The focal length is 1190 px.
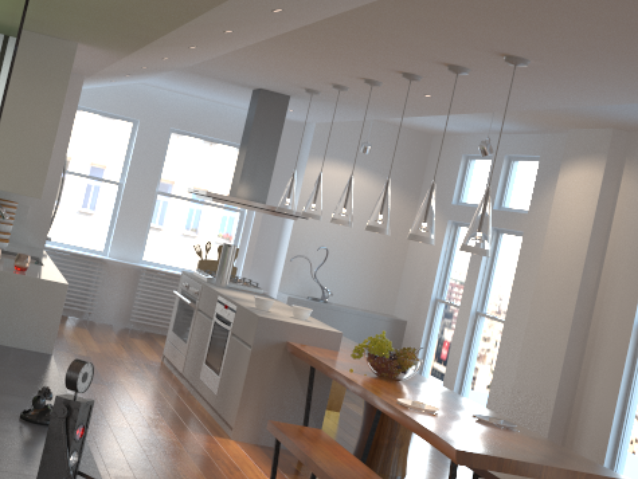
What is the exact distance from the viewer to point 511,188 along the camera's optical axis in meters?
10.9

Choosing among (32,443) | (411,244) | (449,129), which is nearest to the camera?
(32,443)

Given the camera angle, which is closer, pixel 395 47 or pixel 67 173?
pixel 395 47

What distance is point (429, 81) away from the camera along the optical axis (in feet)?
24.1

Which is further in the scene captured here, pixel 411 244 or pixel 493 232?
pixel 411 244

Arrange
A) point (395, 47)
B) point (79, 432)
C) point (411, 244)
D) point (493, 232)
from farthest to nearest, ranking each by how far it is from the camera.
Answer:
point (411, 244) > point (493, 232) > point (395, 47) > point (79, 432)

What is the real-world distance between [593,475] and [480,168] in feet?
21.4

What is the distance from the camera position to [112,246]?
12.4m

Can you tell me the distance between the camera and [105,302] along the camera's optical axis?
491 inches

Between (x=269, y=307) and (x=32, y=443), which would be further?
(x=269, y=307)

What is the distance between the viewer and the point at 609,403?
28.2 ft

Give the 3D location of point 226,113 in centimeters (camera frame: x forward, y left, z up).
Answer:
(1268, 99, 135)

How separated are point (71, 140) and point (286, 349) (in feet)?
17.4

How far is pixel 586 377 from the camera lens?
29.3ft

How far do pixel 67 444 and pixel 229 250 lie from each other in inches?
238

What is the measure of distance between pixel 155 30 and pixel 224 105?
22.5ft

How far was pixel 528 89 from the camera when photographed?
678 cm

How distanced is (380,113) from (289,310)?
78.8 inches

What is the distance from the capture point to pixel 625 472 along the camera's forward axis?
8.37 m

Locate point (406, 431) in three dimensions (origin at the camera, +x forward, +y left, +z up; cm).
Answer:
(801, -58, -126)

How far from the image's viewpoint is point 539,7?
4.62 m

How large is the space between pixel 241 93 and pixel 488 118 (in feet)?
7.56

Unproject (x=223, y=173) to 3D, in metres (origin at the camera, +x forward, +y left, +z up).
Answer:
(12.86, 1.03, 0.72)
